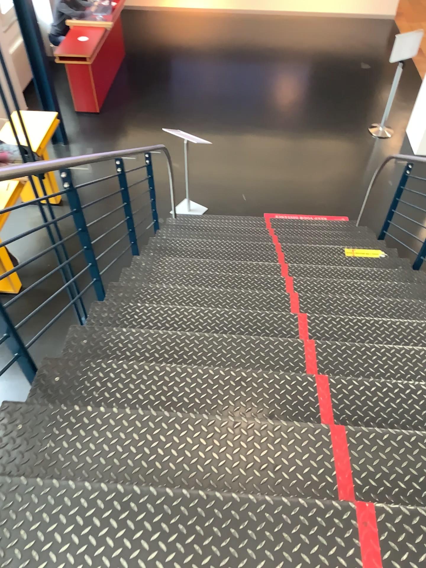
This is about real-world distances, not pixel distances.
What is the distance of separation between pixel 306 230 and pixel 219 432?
3503 mm

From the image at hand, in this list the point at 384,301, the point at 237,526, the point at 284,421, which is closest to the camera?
the point at 237,526

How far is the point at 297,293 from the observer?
117 inches

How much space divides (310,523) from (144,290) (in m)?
1.91

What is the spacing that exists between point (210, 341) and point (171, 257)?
155 cm

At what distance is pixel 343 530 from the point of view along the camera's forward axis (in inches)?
46.9

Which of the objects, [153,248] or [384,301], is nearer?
[384,301]

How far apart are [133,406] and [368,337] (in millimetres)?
1258

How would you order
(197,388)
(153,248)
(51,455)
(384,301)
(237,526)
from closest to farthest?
(237,526)
(51,455)
(197,388)
(384,301)
(153,248)

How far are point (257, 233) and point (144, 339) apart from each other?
256cm

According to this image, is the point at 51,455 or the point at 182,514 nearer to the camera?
the point at 182,514

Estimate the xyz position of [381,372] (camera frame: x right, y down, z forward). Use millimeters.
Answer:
(712, 398, 1975)

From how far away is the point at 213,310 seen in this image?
8.49 ft

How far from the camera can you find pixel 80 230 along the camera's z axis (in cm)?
245

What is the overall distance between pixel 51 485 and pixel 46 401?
1.45 ft

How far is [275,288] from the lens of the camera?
3000mm

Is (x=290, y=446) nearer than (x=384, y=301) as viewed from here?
Yes

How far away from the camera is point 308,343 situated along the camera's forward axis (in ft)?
6.86

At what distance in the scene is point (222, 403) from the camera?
173 centimetres

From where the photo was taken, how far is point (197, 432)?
1.55 meters

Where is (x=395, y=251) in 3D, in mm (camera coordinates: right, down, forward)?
(1560, -233, 4012)

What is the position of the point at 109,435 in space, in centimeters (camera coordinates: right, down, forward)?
(-34, 51, 153)

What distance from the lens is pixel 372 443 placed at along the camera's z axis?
5.01 feet
